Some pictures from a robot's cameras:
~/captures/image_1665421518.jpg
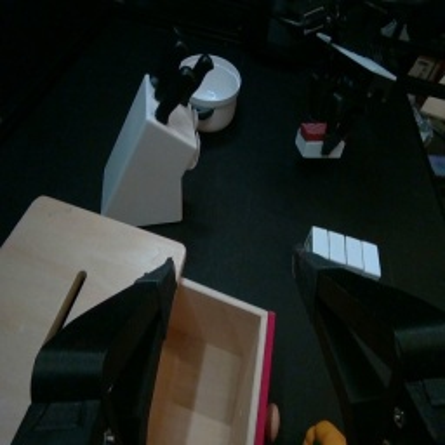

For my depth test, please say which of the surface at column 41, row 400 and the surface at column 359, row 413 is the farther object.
The surface at column 359, row 413.

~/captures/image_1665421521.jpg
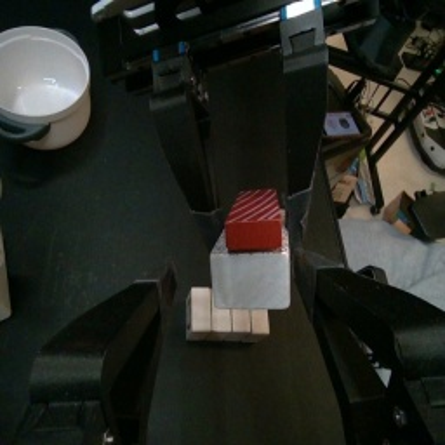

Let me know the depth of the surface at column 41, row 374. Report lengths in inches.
Around 2.7 inches.

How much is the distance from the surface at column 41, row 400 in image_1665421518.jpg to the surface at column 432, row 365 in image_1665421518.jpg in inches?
Around 4.0 inches.

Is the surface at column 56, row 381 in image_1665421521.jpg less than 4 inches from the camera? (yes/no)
Yes.

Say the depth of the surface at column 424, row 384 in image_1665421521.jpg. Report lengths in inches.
Around 2.8 inches.

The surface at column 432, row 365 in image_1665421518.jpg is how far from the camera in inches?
Around 2.8 inches.

